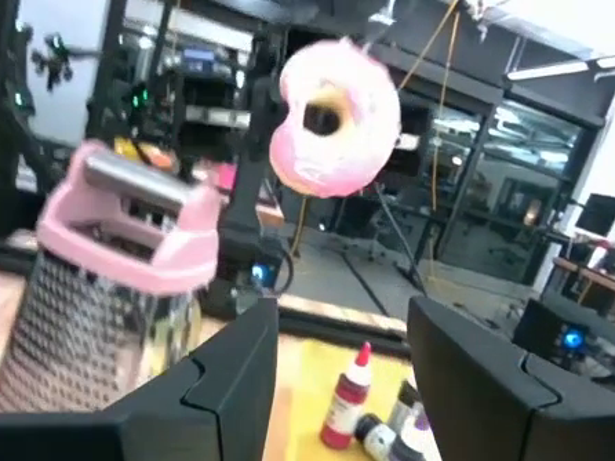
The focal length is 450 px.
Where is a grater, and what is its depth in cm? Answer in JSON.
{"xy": [106, 326], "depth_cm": 28.5}
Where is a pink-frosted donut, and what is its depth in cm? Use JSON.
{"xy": [327, 166], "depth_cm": 25.2}
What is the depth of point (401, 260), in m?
5.260
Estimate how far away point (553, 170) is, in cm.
508.2
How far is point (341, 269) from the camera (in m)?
4.439
